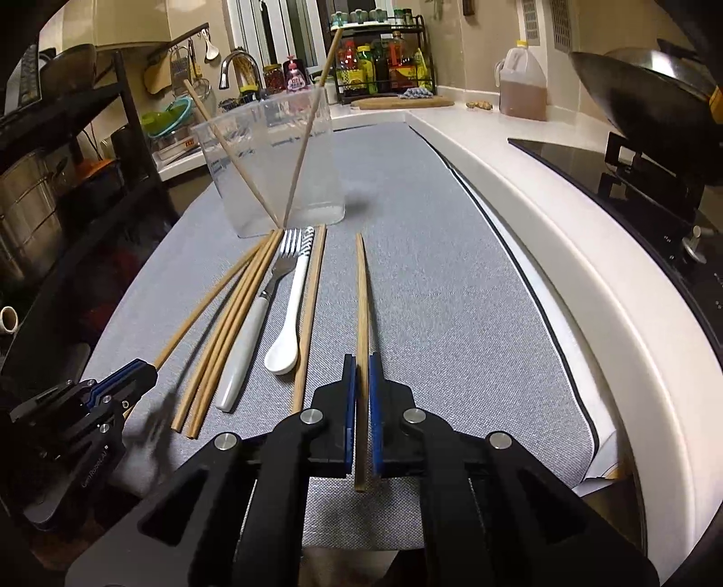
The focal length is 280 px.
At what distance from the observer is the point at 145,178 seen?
0.665 m

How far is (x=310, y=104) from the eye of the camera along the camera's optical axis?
216 mm

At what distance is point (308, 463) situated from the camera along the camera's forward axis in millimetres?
66

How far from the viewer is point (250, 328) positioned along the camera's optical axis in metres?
0.200

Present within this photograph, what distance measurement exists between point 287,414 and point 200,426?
0.066 m

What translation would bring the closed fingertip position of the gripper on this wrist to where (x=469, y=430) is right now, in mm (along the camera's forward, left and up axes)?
(4, -59, -39)

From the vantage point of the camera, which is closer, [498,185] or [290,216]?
[498,185]

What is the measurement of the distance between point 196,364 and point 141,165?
37.50 inches

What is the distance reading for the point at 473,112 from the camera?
0.581 meters

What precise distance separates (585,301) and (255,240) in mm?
332

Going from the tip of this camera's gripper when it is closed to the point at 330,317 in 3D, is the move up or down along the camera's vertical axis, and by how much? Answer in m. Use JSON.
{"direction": "up", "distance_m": 0.020}

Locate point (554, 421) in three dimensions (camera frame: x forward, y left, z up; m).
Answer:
(0.123, -0.115, -0.075)

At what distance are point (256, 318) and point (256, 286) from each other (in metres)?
0.048

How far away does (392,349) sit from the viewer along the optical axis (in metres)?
0.182

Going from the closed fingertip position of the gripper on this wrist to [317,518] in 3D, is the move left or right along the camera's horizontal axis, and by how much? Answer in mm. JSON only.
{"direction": "left", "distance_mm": 24}

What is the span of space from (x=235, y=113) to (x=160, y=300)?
21.8 cm

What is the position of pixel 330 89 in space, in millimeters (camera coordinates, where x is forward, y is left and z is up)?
(945, 130, 886)

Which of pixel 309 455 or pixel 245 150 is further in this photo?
pixel 245 150

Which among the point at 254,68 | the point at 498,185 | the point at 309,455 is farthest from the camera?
the point at 254,68

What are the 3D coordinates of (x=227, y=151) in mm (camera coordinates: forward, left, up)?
(244, 143, 155)

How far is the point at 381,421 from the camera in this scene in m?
0.080

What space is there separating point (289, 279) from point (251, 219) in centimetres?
11.8

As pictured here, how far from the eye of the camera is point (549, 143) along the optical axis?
33.1 centimetres

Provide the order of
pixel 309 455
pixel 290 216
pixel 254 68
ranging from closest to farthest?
pixel 309 455, pixel 290 216, pixel 254 68

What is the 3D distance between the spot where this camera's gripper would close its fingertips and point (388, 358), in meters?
0.051

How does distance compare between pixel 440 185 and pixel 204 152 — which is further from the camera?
pixel 440 185

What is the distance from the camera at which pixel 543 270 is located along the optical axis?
0.656ft
